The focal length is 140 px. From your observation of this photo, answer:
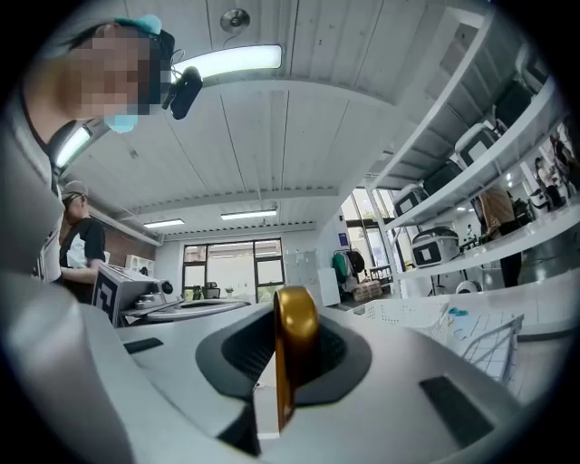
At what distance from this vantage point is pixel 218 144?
4.959 ft

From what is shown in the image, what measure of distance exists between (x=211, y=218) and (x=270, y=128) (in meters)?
2.797

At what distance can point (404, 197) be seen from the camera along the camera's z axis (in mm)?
885

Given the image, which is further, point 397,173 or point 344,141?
point 344,141

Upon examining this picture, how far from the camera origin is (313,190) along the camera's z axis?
2.653m

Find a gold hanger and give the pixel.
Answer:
(295,335)

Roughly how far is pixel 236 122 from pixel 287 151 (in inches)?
31.29

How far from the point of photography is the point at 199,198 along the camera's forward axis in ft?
7.923

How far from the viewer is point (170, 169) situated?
1.662 m

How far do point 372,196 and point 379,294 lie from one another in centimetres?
258.5

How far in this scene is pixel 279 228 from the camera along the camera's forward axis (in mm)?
4129

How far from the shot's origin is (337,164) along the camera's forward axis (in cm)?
210.2

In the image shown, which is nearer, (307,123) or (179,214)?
(307,123)

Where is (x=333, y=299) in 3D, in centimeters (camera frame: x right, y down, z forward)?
(107.5, 168.6, 309.7)

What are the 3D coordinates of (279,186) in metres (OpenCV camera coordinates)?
(-0.186, -0.848, 2.489)

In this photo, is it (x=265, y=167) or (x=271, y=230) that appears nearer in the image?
(x=265, y=167)

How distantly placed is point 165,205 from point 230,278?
2.620 meters

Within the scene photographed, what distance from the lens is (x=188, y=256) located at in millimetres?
3931
